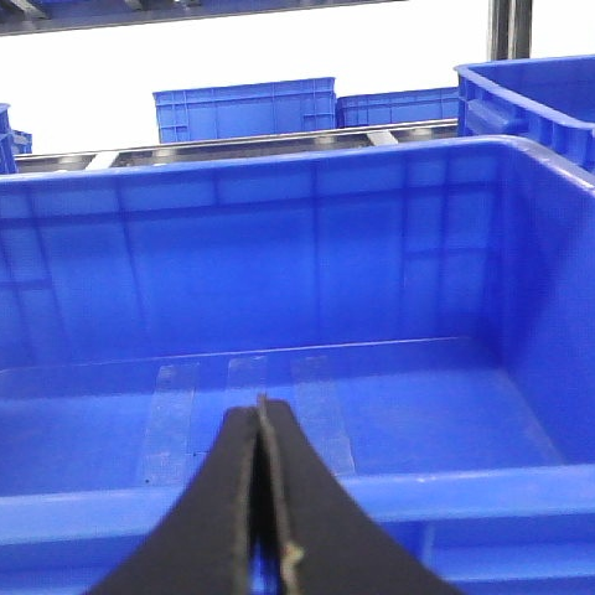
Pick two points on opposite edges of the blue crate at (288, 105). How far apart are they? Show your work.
Actual span ≈ 42.6 cm
Edges: (158, 117), (333, 103)
Apparent span = √((333 − 158)² + (117 − 103)²) = 176 px
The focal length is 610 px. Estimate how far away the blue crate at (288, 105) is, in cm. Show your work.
Depth = focal length × actual span / apparent span = 610 × 42.6 / 176 = 147.6 cm
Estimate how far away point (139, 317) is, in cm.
48.2
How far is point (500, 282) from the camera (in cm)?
44.6
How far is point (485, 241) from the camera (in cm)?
45.2
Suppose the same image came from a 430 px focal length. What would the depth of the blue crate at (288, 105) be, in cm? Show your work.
Depth = focal length × actual span / apparent span = 430 × 42.6 / 176 = 104.1 cm
